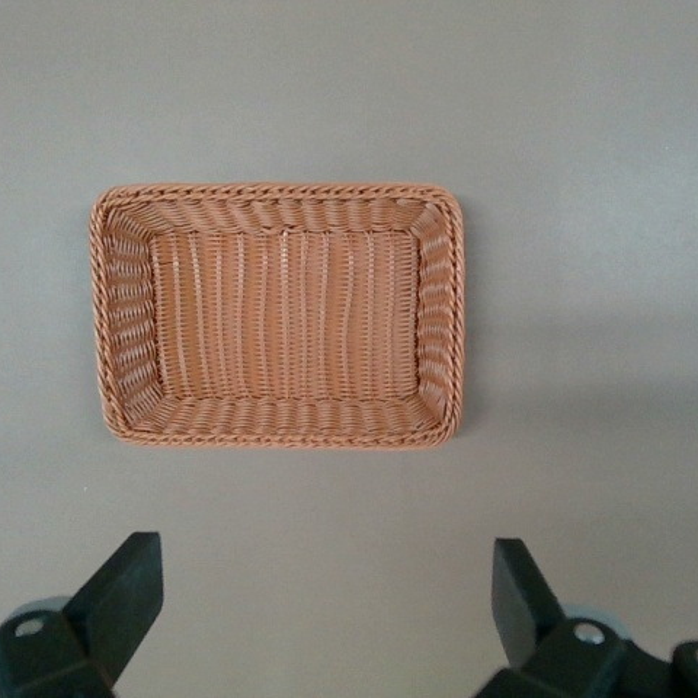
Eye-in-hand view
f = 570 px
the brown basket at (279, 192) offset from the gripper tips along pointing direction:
37 cm
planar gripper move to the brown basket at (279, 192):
7 cm left; 18 cm up
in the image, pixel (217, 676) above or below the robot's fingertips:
below
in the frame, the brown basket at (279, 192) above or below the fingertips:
above
